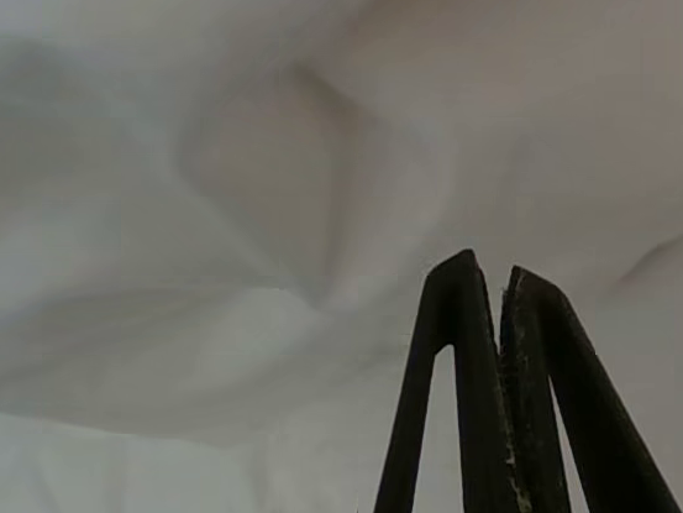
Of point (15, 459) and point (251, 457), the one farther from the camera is point (15, 459).
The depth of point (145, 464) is 13.4 inches.
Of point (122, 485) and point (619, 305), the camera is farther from point (122, 485).
